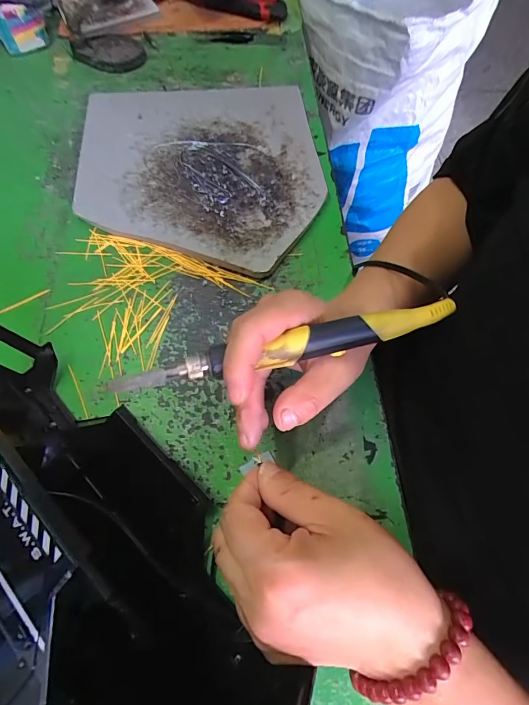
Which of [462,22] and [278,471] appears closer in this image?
[278,471]

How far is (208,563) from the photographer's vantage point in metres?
0.246

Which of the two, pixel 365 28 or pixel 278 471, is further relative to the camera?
pixel 365 28

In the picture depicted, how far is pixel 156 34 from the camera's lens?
1.805ft

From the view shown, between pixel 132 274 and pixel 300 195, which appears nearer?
pixel 132 274

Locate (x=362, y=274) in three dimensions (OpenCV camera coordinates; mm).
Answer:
(80, -63, 306)

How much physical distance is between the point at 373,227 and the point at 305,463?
0.738 metres

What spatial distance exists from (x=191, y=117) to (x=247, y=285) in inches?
9.40

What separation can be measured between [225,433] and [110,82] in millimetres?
510

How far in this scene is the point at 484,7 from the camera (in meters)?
0.534

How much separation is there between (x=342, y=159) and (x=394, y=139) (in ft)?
0.312

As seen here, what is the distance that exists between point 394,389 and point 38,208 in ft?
1.299

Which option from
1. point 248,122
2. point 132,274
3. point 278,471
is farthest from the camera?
point 248,122

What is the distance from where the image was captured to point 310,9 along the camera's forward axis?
53.0 cm

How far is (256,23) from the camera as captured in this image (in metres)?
0.555

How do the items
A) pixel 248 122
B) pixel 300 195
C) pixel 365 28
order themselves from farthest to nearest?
pixel 365 28 → pixel 248 122 → pixel 300 195

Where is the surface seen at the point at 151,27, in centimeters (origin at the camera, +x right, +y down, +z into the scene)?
(-16.5, -47.6, 55.2)

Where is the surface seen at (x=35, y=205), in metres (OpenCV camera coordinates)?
(-0.240, -0.154, 0.396)

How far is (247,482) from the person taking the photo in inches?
8.12

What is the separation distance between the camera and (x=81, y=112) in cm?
46.6

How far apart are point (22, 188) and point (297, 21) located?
46.1cm

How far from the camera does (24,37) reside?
1.714 feet

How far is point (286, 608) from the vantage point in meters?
0.156
